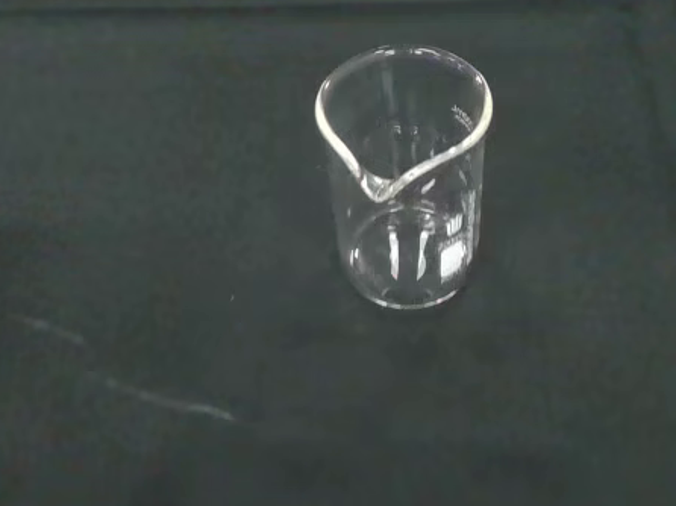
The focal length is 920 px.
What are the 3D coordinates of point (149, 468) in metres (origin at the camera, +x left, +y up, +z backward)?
(0.075, -0.087, -0.377)

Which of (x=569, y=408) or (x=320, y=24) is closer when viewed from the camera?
(x=569, y=408)

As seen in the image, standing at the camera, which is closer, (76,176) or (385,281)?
(385,281)

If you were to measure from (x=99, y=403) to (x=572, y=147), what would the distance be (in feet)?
0.841

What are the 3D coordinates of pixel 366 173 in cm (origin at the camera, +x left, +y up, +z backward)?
(-1.0, 3.0, -34.4)

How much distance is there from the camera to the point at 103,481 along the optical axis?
1.232 ft

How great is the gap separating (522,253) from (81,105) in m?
0.250

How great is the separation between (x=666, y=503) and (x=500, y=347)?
90 millimetres

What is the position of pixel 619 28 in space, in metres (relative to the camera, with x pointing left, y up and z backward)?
(-0.157, 0.126, -0.514)

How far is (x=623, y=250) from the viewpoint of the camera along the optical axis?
0.423 m

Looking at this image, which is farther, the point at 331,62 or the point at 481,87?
the point at 331,62

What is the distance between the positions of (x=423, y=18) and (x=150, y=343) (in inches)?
9.74

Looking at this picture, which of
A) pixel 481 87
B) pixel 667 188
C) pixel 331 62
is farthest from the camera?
pixel 331 62

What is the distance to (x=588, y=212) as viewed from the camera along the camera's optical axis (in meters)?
0.437

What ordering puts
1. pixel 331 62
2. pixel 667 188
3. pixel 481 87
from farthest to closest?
pixel 331 62 → pixel 667 188 → pixel 481 87

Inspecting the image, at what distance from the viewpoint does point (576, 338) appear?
1.303 ft

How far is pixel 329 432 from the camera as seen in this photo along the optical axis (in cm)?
38.0

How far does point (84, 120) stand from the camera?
1.638 feet

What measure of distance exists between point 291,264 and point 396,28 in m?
0.172

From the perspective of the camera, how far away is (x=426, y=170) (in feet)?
1.115

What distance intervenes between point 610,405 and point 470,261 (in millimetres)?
86

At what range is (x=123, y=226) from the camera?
0.454 metres

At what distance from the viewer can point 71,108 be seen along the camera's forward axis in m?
0.505
